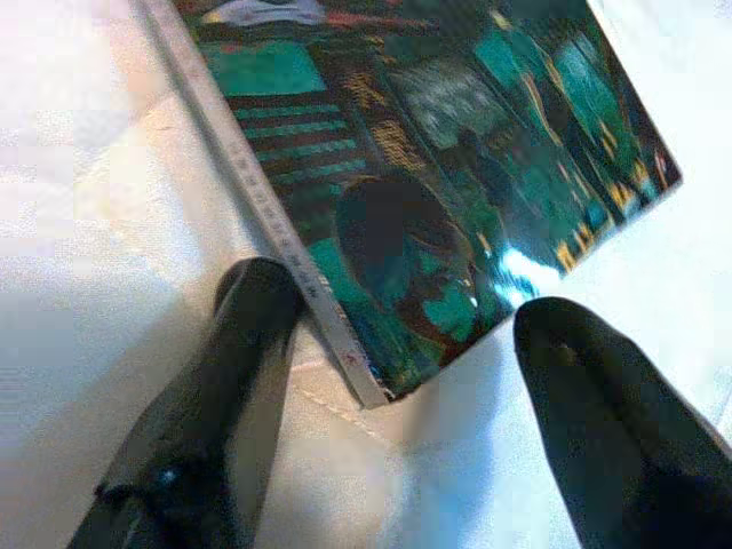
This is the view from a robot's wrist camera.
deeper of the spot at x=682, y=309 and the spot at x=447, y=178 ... spot at x=682, y=309
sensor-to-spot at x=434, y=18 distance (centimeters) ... 12.6
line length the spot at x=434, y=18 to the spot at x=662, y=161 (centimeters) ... 9.5
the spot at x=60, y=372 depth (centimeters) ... 7.9
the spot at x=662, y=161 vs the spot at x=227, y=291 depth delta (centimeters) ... 6.8
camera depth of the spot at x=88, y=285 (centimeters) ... 8.5
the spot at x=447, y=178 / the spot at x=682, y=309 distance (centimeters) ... 14.1
